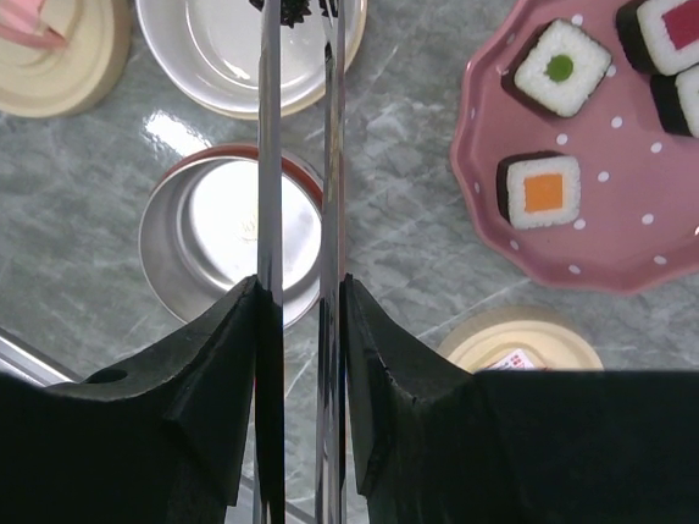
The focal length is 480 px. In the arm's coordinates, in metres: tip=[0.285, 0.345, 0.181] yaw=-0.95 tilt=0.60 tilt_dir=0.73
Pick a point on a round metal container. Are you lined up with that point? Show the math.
Round metal container: at (199, 224)
Going straight down, the gripper lands at: (300, 287)
Error right in the picture: about -0.087 m
Error up in the picture: about -0.026 m (measured in the arm's xy plane; from this camera angle, the point appears above the landing spot)
Picture right, in the arm's axes = (cos(yaw), sin(yaw)) = (cos(-0.95), sin(-0.95)) = (0.582, -0.813)
Picture up, in the arm's axes = (-sin(yaw), cos(yaw)) = (0.813, 0.582)
Move = error right * picture right + error up * picture up = -0.087 * (0.582, -0.813) + (-0.026) * (0.813, 0.582) = (-0.072, 0.056) m
Goal = tip + move = (0.285, 0.345) + (-0.072, 0.056) = (0.213, 0.401) m
Length of the move = sqrt((-0.072)^2 + 0.056^2) = 0.091 m
Lined up (within 0.02 m)? 0.091 >= 0.02, so no
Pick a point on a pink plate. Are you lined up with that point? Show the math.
Pink plate: at (632, 240)
Going straight down, the gripper lands at: (300, 287)
Error right in the picture: about 0.190 m
Error up in the picture: about -0.031 m (measured in the arm's xy plane; from this camera angle, the point appears above the landing spot)
Picture right, in the arm's axes = (cos(yaw), sin(yaw)) = (cos(-0.95), sin(-0.95)) = (0.582, -0.813)
Picture up, in the arm's axes = (-sin(yaw), cos(yaw)) = (0.813, 0.582)
Move = error right * picture right + error up * picture up = 0.190 * (0.582, -0.813) + (-0.031) * (0.813, 0.582) = (0.085, -0.173) m
Goal = tip + move = (0.285, 0.345) + (0.085, -0.173) = (0.370, 0.172) m
Length of the move = sqrt(0.085^2 + (-0.173)^2) = 0.193 m
Lined up (within 0.02 m)? 0.193 >= 0.02, so no
